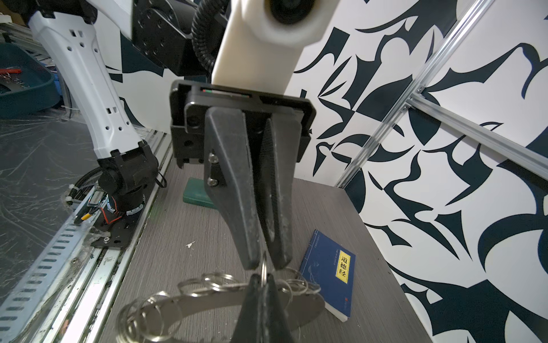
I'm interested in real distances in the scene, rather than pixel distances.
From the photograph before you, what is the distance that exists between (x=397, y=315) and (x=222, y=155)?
0.640 metres

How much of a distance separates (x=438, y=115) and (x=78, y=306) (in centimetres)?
92.5

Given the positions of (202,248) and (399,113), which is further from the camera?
(399,113)

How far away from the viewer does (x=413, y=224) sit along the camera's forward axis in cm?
60.1

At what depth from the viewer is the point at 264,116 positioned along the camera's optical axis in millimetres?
125

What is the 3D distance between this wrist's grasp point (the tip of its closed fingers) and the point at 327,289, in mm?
439

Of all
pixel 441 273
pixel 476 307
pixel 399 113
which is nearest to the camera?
pixel 476 307

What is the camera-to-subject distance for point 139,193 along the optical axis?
407 mm

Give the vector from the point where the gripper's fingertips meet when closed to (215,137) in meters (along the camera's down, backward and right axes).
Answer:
(-0.070, -0.013, -0.025)

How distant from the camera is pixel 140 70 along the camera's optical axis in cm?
56.2

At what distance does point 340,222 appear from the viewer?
2.222 feet

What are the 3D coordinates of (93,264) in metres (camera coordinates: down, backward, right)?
(0.150, -0.337, -0.296)

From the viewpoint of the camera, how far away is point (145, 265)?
0.368m

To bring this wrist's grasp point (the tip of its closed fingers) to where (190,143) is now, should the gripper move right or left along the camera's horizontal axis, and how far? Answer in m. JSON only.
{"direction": "left", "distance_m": 0.052}

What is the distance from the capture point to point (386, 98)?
2.270ft

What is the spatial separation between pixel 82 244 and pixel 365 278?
2.182ft

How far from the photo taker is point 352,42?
1.886ft

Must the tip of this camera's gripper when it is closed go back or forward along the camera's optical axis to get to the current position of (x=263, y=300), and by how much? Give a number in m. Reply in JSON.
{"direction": "back", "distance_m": 0.018}

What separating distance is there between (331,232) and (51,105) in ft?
2.934

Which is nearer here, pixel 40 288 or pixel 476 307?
pixel 40 288

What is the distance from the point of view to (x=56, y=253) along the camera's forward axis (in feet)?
1.074

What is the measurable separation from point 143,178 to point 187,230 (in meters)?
0.150

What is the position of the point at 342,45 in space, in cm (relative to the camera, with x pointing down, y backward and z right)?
(-36.3, -57.6, 24.2)

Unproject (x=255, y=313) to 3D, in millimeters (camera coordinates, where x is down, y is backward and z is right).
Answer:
(48, -70, -2)

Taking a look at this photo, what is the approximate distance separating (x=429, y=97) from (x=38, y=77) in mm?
1171

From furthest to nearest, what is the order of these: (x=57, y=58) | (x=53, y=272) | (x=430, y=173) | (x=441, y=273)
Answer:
(x=430, y=173) → (x=441, y=273) → (x=53, y=272) → (x=57, y=58)

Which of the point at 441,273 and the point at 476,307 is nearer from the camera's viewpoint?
the point at 476,307
